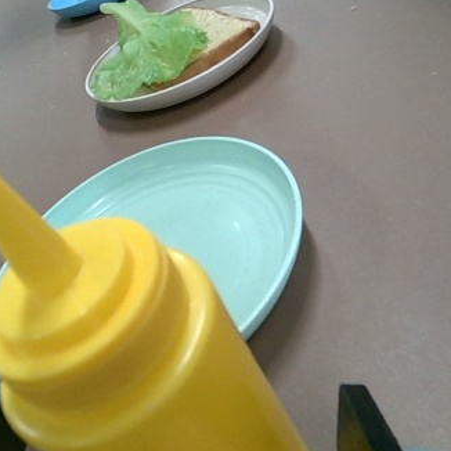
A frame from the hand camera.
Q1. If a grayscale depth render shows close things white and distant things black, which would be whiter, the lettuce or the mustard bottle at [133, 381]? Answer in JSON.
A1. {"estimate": "the mustard bottle"}

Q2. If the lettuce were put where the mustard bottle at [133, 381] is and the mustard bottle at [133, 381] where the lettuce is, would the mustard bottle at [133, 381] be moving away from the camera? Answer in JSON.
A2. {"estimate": "yes"}

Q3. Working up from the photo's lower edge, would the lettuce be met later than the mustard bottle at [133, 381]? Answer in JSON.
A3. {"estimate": "yes"}

